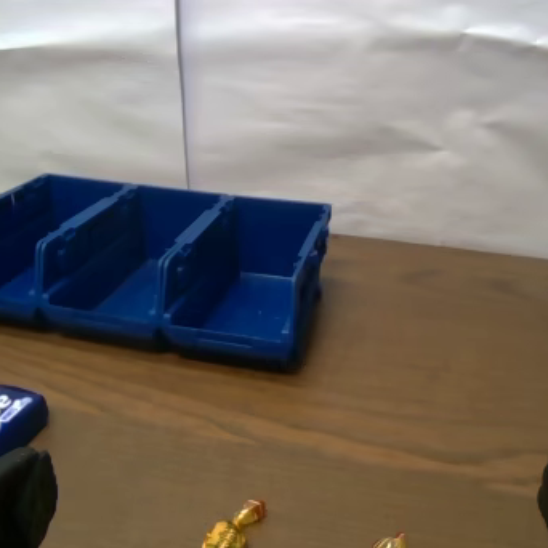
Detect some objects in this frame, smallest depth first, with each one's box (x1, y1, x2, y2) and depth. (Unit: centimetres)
blue plastic bin: [40, 186, 223, 340], 44.6 cm
blue plastic bin: [163, 197, 330, 364], 48.7 cm

